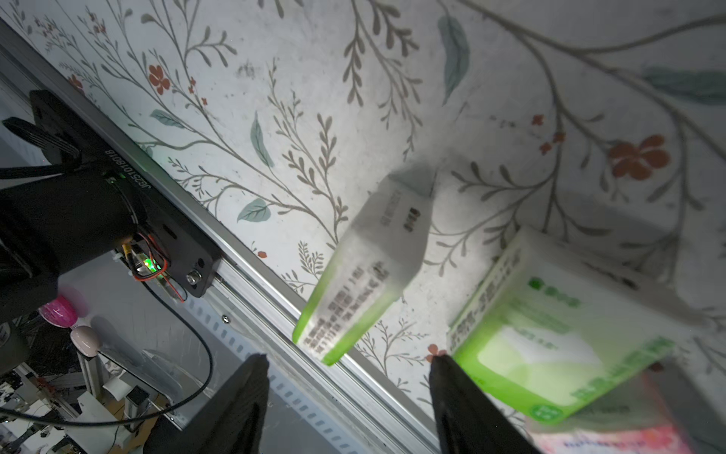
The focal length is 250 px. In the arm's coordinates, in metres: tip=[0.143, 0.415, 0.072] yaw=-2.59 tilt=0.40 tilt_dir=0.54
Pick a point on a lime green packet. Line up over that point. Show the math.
Lime green packet: pixel (565, 322)
Going straight down, the gripper lands at: (395, 270)
Offset right in the picture ≈ 0.068 m
Offset up in the picture ≈ 0.018 m (measured parallel to the ground, though from here the point appears below the landing spot)
Picture right, in the arm's axes = (cos(yaw), sin(yaw)) = (cos(-2.59), sin(-2.59)) = (-0.852, -0.524)
Picture up, in the arm's axes = (-sin(yaw), cos(yaw)) = (0.524, -0.852)
Move = offset right * picture right + offset up * picture up = 0.068 * (-0.852, -0.524) + 0.018 * (0.524, -0.852) = (-0.049, -0.051) m
Target = tip + move = (0.143, 0.415) + (-0.049, -0.051) = (0.094, 0.364) m
Distance to move = sqrt((-0.049)^2 + (-0.051)^2) = 0.071 m
Already lined up (within 0.02 m)? 0.071 >= 0.02, so no
